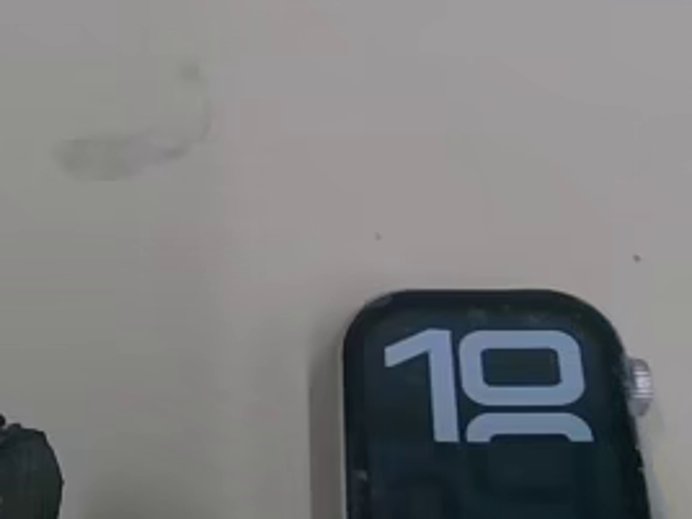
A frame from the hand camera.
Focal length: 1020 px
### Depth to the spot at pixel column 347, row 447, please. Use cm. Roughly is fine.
11 centimeters

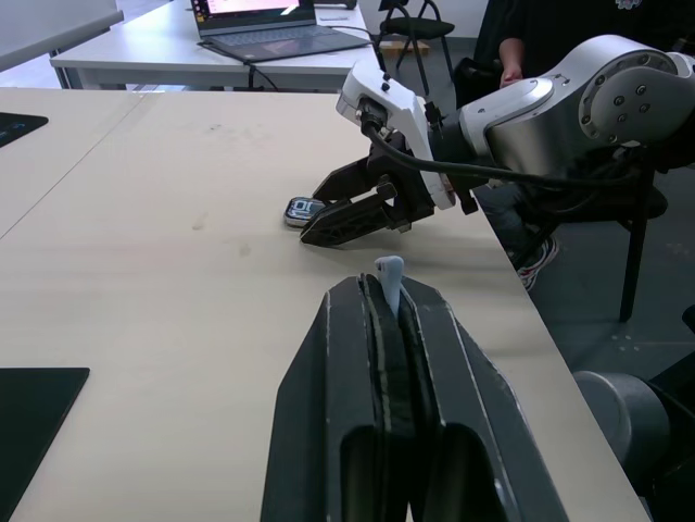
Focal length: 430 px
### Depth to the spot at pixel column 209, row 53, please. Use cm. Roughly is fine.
92 centimeters

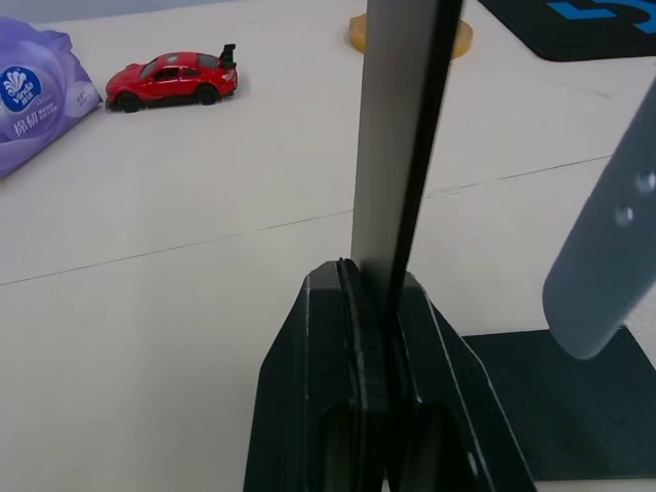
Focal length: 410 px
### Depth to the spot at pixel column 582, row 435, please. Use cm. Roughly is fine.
13 centimeters

